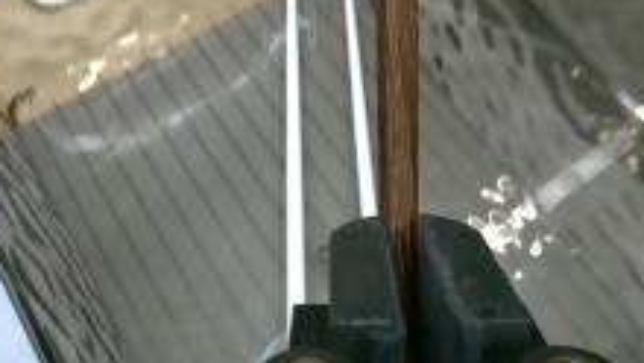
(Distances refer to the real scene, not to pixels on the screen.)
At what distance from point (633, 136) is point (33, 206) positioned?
0.715 feet

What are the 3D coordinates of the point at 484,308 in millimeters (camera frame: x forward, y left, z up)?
(77, -20, -16)

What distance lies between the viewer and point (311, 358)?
0.237ft

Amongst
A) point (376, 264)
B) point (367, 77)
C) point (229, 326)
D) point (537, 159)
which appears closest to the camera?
point (376, 264)

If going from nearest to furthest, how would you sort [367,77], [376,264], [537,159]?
[376,264], [537,159], [367,77]

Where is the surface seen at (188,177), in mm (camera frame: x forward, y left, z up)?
(241, 50, 1)

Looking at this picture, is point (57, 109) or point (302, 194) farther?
point (57, 109)

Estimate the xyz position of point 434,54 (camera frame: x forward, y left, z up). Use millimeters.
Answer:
(257, -45, 51)

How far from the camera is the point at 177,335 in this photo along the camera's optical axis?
0.702 feet

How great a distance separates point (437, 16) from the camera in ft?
0.870

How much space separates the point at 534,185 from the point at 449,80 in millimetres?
54

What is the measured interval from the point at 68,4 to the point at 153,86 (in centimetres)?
4.2

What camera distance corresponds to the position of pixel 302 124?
24.8cm

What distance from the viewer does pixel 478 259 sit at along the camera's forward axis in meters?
0.089

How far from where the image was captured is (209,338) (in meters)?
0.213

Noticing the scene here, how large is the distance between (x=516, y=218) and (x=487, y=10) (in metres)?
0.094

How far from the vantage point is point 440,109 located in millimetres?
246

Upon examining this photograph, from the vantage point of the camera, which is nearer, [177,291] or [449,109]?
[177,291]

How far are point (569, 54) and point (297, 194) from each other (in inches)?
4.88

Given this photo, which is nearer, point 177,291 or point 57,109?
point 177,291

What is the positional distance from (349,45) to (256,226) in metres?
0.086

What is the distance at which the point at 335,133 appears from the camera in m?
0.245

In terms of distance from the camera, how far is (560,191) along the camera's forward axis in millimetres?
228
